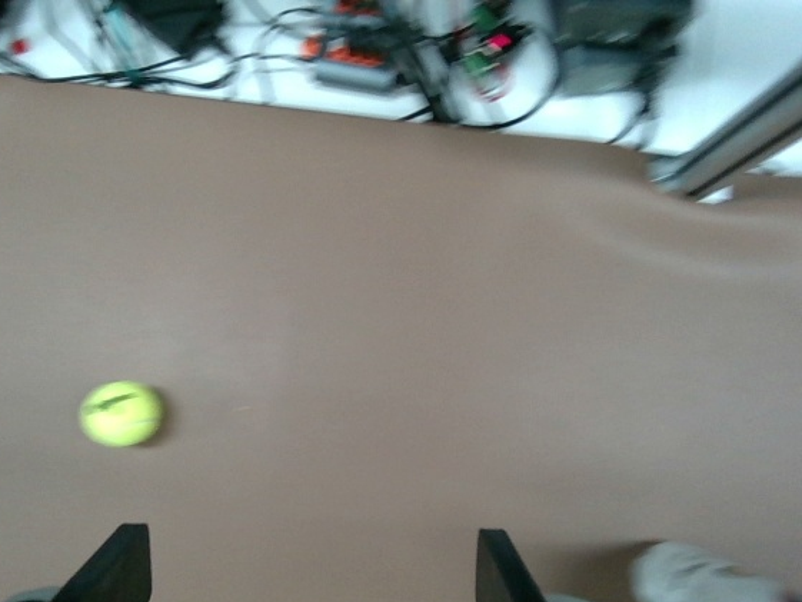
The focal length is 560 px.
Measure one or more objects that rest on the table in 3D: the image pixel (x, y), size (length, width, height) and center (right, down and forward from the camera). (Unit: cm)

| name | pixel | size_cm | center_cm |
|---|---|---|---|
| yellow tennis ball | [122, 413] | [7.7, 6.6, 5.5] | [-29.1, 11.8, 55.7] |

